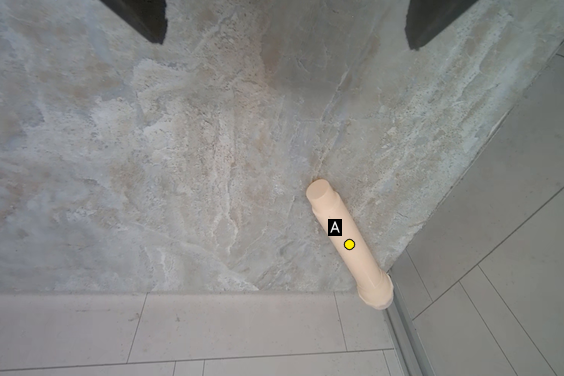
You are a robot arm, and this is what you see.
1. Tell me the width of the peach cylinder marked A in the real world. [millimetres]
33
